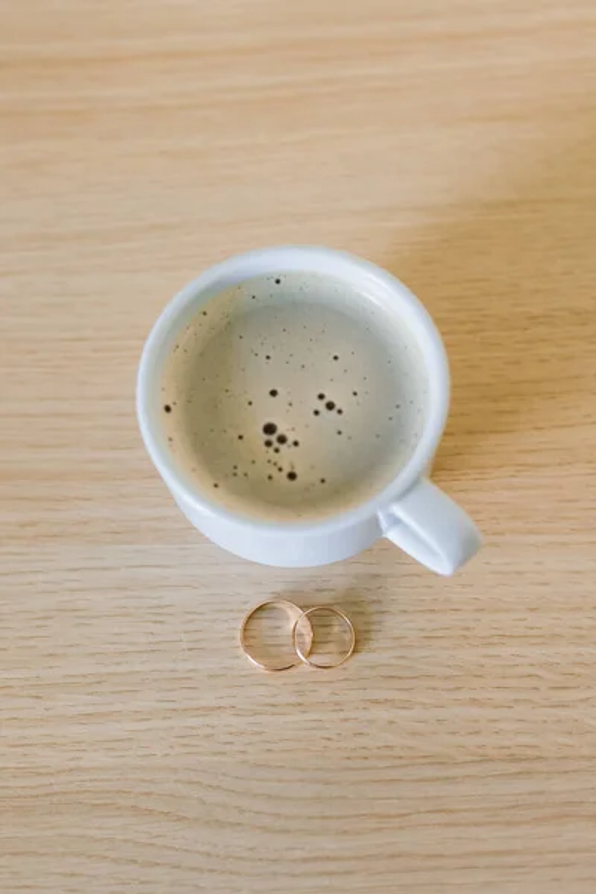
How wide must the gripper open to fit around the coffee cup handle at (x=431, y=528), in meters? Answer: 0.025 m
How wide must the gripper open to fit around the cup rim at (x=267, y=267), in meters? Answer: 0.080 m
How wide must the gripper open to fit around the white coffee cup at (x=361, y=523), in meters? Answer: 0.083 m
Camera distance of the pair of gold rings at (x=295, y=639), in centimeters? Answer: 43.8 cm
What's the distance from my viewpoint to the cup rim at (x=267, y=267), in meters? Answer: 0.433 m
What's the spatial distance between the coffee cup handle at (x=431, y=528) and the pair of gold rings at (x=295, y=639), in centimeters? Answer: 6.9 cm
